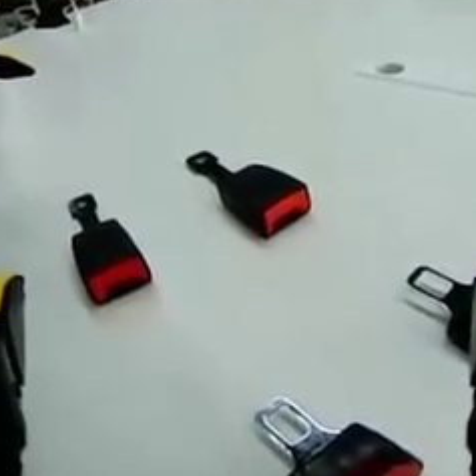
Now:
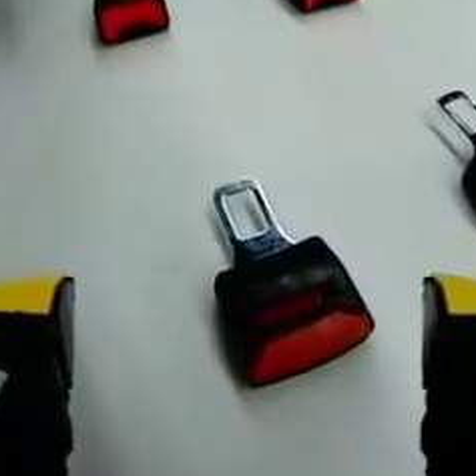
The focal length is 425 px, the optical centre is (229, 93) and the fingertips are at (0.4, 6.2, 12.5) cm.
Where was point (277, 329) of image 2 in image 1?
out of view
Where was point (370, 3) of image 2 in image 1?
[318, 208]
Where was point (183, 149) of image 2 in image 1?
[205, 383]
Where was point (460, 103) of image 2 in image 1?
[426, 275]
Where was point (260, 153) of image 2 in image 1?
[272, 368]
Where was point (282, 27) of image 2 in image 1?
[249, 253]
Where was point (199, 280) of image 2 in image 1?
out of view
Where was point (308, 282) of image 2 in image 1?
[361, 457]
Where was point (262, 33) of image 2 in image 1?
[233, 263]
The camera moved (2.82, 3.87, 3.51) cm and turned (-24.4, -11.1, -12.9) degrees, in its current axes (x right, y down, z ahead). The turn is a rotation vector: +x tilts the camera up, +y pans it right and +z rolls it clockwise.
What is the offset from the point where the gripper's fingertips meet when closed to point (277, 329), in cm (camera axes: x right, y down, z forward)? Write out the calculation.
In image 1: out of view, so can't triangulate
Depth by eye ≈ 12.1 cm
Right of the camera ≈ 1.6 cm
Down from the camera ≈ 7.6 cm
Offset = (right, down, depth) - fingertips = (1.6, 7.6, 12.1) - (0.4, 6.2, 12.5) = (1.2, 1.4, -0.4) cm
Between the fingers? maybe
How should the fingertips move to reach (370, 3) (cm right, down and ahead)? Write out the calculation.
In image 1: (318, 208)
Lens distortion: too large to triangulate
Depth by eye ≈ 29.2 cm
Right of the camera ≈ 10.3 cm
Down from the camera ≈ -6.6 cm
Offset = (right, down, depth) - fingertips = (10.3, -6.6, 29.2) - (0.4, 6.2, 12.5) = (9.9, -12.8, 16.7) cm
Between the fingers? no
